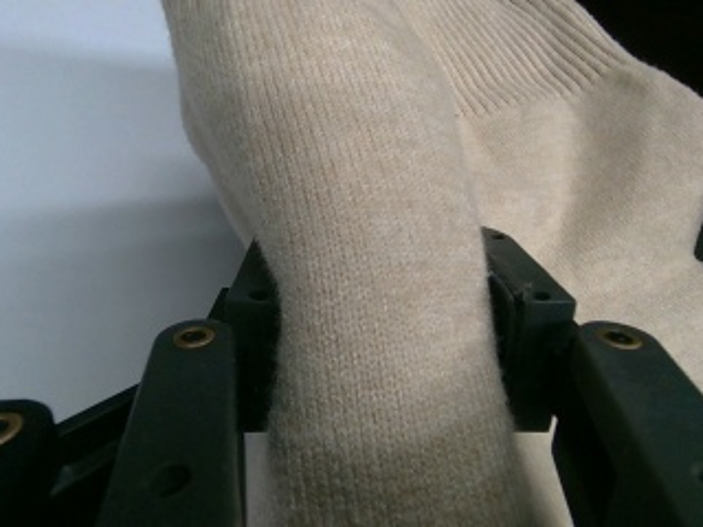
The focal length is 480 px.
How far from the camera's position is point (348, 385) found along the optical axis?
0.248 feet

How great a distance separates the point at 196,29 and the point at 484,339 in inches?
3.17

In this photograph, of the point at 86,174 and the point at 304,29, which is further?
the point at 86,174

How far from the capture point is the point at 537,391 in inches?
3.27

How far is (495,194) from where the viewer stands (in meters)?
0.149

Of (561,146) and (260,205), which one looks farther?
(561,146)

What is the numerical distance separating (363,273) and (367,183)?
1.7cm

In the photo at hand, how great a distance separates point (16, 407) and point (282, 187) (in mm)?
51

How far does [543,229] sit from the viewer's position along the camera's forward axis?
14.9cm

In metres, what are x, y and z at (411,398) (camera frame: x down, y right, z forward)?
(0.021, 0.009, 0.075)

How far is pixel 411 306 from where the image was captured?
8.0 cm

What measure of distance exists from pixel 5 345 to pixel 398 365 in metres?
0.159

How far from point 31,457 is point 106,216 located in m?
0.174

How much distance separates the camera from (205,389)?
0.063m

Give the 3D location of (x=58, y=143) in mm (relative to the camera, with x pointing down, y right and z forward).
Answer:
(-53, -131, 210)

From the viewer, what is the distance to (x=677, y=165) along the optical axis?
0.496ft

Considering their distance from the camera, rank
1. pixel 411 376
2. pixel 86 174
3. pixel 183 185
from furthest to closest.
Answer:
pixel 183 185
pixel 86 174
pixel 411 376

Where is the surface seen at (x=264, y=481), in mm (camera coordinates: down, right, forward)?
(35, -14, 75)

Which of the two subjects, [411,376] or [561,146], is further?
[561,146]

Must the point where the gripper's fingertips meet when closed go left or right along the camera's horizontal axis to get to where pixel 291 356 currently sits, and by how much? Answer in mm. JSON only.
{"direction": "left", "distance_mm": 19}

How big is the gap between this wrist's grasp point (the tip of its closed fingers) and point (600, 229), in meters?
0.080

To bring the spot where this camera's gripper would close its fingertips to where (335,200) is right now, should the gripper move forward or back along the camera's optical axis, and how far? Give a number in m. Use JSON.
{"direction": "back", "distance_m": 0.028}

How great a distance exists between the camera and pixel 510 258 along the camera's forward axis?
9.6cm

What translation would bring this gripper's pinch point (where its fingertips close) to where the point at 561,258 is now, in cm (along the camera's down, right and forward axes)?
(-0.4, 5.5, 3.4)

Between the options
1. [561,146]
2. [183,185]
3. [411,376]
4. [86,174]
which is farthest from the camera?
[183,185]

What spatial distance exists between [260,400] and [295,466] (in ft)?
0.042

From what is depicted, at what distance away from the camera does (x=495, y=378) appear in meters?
0.080
